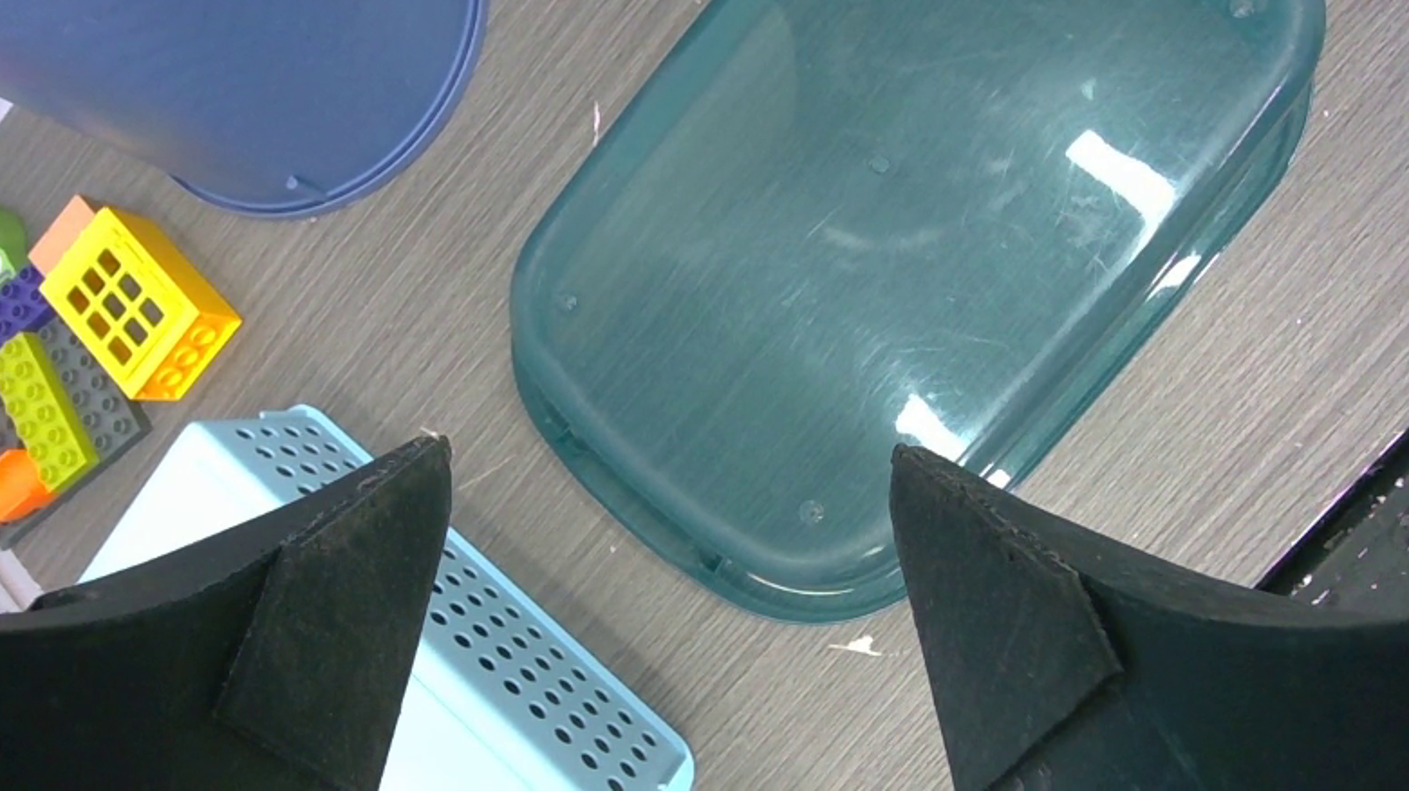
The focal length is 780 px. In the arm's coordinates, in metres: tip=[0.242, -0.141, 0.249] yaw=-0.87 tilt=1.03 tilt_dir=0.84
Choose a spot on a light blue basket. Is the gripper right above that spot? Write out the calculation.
Light blue basket: at (519, 719)
Spot straight below the gripper: (763, 464)
Gap right in the image ≈ -0.104 m
Gap up in the image ≈ -0.103 m
Image right, in the arm's axes = (cos(yaw), sin(yaw)) = (cos(-0.87), sin(-0.87)) = (0.645, -0.764)
Image up, in the arm's axes = (-sin(yaw), cos(yaw)) = (0.764, 0.645)
Move = gap right · image right + gap up · image up = -0.104 · (0.645, -0.764) + (-0.103) · (0.764, 0.645) = (-0.146, 0.013) m
Goal = tip + move = (0.242, -0.141) + (-0.146, 0.013) = (0.096, -0.128) m
Distance to move = √((-0.146)² + 0.013²) = 0.147 m
Lined up (within 0.02 m)? 0.147 ≥ 0.02, so no
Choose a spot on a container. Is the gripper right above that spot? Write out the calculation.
Container: at (943, 150)
Spot straight below the gripper: (763, 464)
Gap right in the image ≈ 0.068 m
Gap up in the image ≈ 0.111 m
Image right, in the arm's axes = (cos(yaw), sin(yaw)) = (cos(-0.87), sin(-0.87)) = (0.645, -0.764)
Image up, in the arm's axes = (-sin(yaw), cos(yaw)) = (0.764, 0.645)
Move = gap right · image right + gap up · image up = 0.068 · (0.645, -0.764) + 0.111 · (0.764, 0.645) = (0.129, 0.020) m
Goal = tip + move = (0.242, -0.141) + (0.129, 0.020) = (0.371, -0.121) m
Distance to move = √(0.129² + 0.020²) = 0.131 m
Lined up (within 0.02 m)? 0.131 ≥ 0.02, so no
